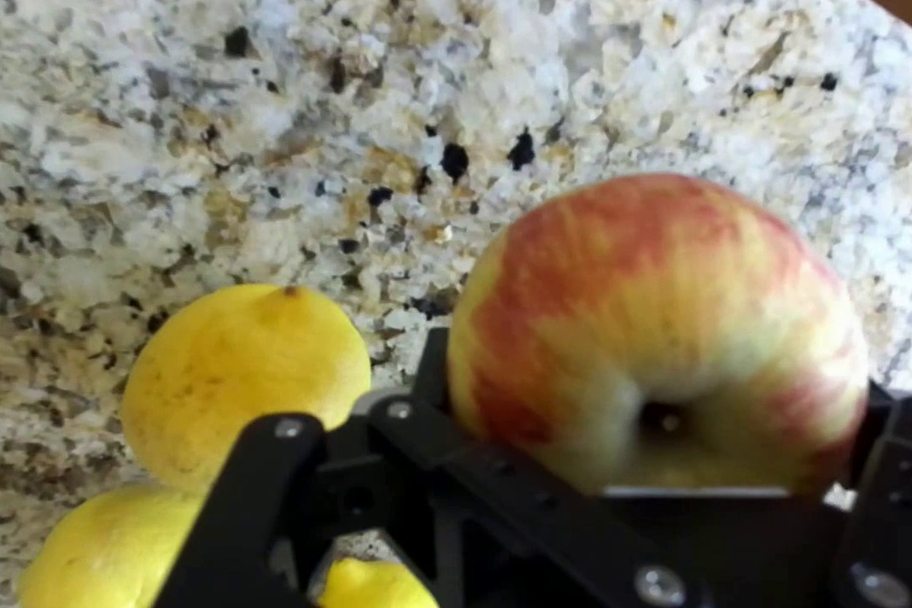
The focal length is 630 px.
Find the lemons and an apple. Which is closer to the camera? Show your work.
Lemons: at (244, 377), depth ≈ 15.9 cm
Apple: at (663, 276), depth ≈ 9.9 cm
Comparison: 9.9 < 15.9
Closer to the camera: apple
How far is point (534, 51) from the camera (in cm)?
19.1
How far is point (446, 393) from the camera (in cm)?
12.7
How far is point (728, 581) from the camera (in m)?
0.080
